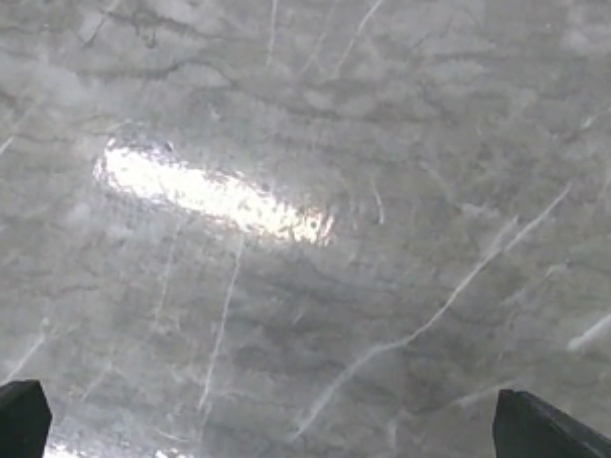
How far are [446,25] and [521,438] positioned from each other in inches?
7.30

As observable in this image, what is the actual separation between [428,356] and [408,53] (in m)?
0.106

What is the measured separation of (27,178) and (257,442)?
0.122 meters

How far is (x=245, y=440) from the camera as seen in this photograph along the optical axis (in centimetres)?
27.3

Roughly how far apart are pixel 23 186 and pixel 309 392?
4.83 inches

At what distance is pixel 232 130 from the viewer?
279 mm

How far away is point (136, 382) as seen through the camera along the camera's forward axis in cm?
27.3

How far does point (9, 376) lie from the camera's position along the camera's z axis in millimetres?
271

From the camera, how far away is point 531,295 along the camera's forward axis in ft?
0.917

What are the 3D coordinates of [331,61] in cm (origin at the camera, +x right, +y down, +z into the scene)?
(0.9, -5.7, 28.1)

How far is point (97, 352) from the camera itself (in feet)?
0.895

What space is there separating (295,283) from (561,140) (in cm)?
10.7

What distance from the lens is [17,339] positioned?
10.71 inches

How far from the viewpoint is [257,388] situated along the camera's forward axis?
27.4cm

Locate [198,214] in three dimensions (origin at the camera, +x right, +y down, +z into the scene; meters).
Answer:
(-0.037, -0.005, 0.277)

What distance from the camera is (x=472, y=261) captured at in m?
0.279

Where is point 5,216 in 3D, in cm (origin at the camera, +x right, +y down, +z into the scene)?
(-10.4, -0.4, 27.4)

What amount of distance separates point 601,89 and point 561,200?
0.041m
